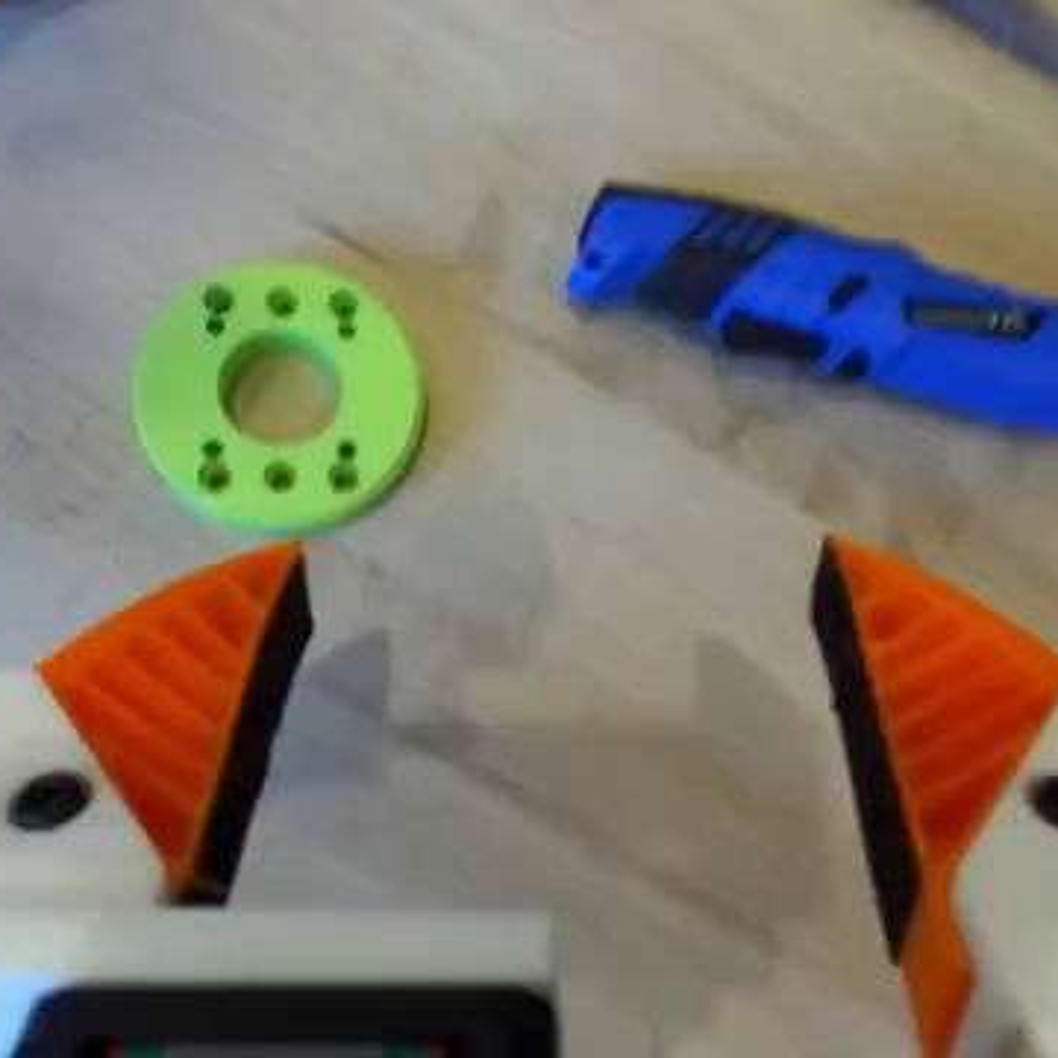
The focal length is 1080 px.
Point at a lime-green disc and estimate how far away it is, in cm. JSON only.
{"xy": [283, 489], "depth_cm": 33.4}
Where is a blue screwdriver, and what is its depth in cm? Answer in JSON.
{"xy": [821, 298], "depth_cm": 35.0}
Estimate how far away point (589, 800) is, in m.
0.343
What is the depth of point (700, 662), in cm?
35.8
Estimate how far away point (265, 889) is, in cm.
32.1
